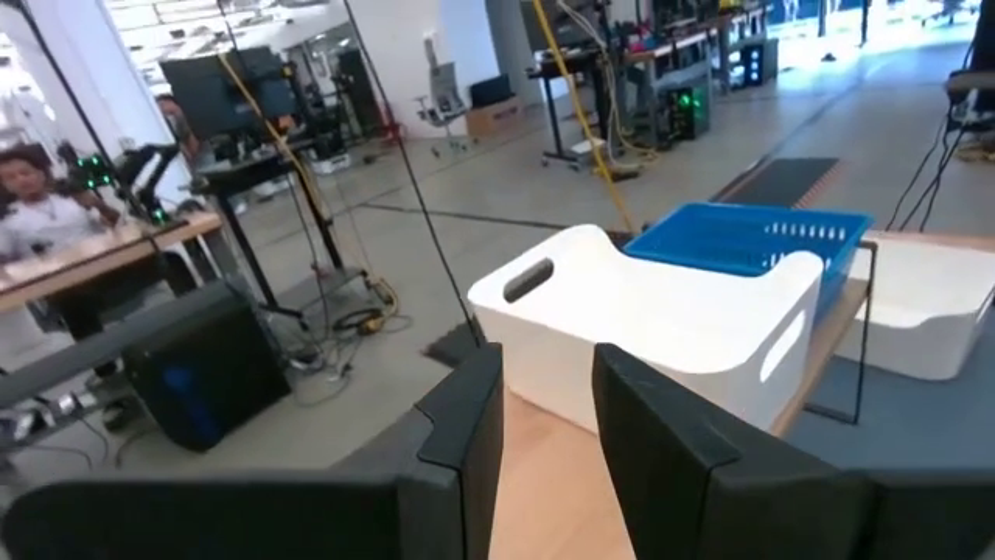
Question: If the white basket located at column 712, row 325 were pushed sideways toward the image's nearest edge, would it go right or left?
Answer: right

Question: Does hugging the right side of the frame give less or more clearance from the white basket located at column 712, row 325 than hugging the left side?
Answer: less

